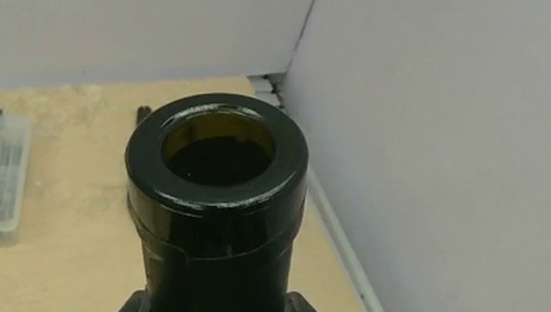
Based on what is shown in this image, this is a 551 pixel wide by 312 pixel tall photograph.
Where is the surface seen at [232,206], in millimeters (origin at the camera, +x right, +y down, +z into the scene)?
(-6, 7, 87)

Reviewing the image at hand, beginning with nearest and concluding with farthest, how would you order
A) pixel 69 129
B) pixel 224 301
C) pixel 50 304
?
pixel 224 301 < pixel 50 304 < pixel 69 129

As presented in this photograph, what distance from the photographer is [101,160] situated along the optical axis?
0.642 meters

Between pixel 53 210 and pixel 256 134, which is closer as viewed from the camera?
pixel 256 134

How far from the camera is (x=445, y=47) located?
0.552 m

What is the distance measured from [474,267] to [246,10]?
15.50 inches

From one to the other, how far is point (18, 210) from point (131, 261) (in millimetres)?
116

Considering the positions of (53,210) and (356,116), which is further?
(356,116)

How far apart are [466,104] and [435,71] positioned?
4.9 cm

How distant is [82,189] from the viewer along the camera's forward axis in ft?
1.999

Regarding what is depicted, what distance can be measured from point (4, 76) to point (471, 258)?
53.1cm

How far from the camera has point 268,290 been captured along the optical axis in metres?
0.104

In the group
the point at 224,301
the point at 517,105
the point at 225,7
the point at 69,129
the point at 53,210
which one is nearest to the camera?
the point at 224,301

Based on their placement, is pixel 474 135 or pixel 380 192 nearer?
pixel 474 135

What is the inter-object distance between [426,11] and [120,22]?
0.334 metres

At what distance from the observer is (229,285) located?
0.319 ft

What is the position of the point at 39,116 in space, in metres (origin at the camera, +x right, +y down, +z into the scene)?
(-0.267, -0.044, 0.658)

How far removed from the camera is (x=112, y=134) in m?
0.671

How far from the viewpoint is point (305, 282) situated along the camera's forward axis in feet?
2.017

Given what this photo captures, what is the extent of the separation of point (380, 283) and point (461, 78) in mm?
257

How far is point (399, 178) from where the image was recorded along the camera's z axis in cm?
63.2

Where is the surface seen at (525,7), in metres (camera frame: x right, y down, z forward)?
(0.189, -0.113, 0.469)

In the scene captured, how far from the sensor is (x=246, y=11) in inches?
28.75
